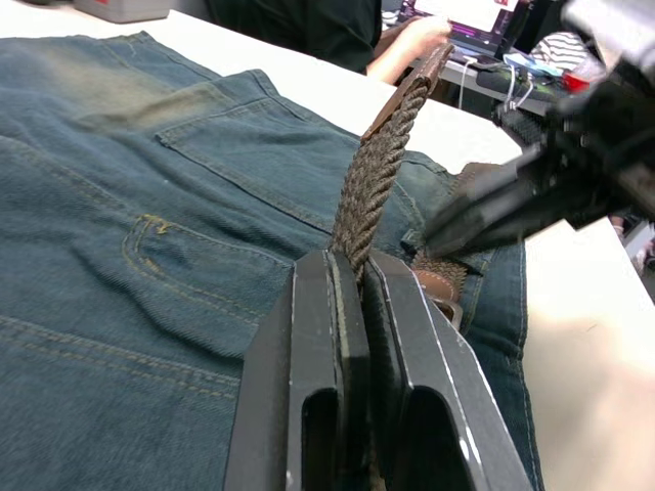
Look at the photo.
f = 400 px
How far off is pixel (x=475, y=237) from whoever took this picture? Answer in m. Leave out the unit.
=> 0.190
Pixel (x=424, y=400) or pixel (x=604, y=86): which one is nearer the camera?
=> pixel (x=424, y=400)
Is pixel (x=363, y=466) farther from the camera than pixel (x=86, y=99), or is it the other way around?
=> pixel (x=86, y=99)
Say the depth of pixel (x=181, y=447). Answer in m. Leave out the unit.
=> 0.141
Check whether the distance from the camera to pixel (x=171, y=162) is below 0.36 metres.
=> yes
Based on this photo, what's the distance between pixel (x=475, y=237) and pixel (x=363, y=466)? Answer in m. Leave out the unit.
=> 0.147
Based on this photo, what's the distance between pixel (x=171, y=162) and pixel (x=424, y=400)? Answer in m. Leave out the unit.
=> 0.276
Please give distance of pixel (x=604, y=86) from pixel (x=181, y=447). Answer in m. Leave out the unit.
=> 0.206
